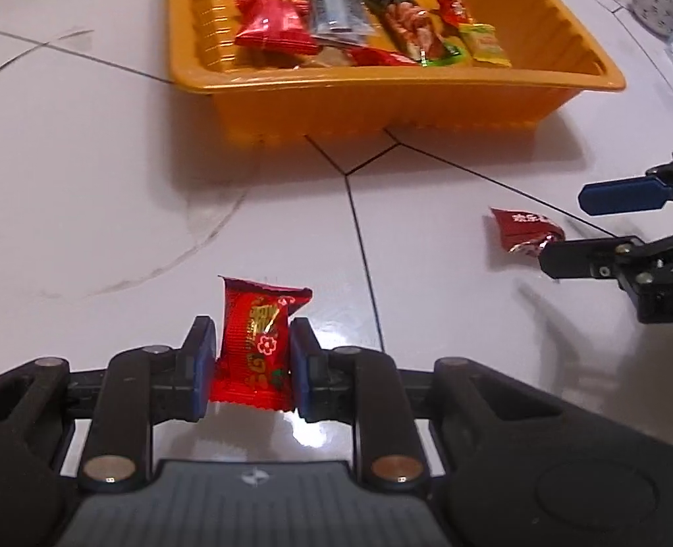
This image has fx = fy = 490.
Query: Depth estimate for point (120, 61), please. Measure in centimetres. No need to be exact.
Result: 28
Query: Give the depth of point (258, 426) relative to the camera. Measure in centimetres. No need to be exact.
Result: 20
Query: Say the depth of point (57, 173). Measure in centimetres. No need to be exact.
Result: 24
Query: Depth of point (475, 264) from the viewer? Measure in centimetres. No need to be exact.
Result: 26
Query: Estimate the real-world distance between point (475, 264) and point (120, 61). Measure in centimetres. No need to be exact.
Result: 26
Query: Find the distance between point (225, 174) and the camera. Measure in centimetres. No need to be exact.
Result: 26
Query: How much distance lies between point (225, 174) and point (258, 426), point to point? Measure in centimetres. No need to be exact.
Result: 13
